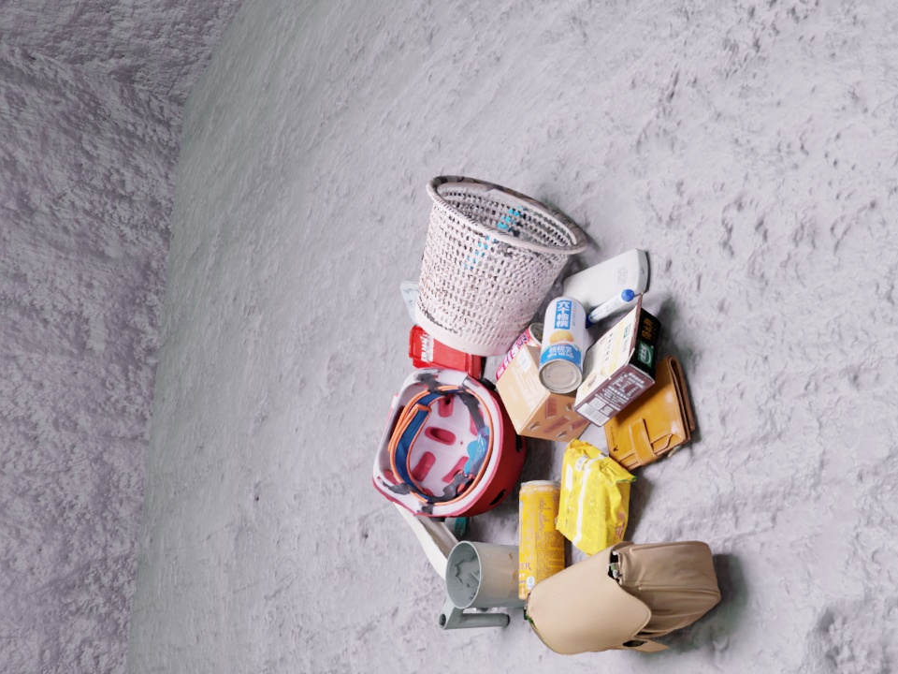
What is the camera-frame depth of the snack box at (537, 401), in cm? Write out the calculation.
Edge pixels: (517, 352), (578, 437)
Physical size across the line of sight ~ 13.5 cm
Apparent size = sqrt((578 - 517)**2 + (437 - 352)**2) = 105 px
Focal length ~ 860 px
Distance from the camera = focal length * physical size / apparent size = 860 * 13.5 / 105 = 110.6 cm
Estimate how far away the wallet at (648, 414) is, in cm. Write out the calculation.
Edge pixels: (683, 370), (609, 454)
Physical size across the line of sight ~ 13.2 cm
Apparent size = sqrt((683 - 609)**2 + (454 - 370)**2) = 112 px
Distance from the camera = focal length * physical size / apparent size = 860 * 13.2 / 112 = 101.4 cm
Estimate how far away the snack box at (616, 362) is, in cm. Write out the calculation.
Edge pixels: (574, 410), (660, 325)
Physical size across the line of sight ~ 14.3 cm
Apparent size = sqrt((660 - 574)**2 + (410 - 325)**2) = 121 px
Distance from the camera = focal length * physical size / apparent size = 860 * 14.3 / 121 = 101.6 cm
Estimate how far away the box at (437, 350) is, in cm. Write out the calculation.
Edge pixels: (400, 284), (482, 376)
Physical size across the line of sight ~ 19.7 cm
Apparent size = sqrt((482 - 400)**2 + (376 - 284)**2) = 123 px
Distance from the camera = focal length * physical size / apparent size = 860 * 19.7 / 123 = 137.7 cm
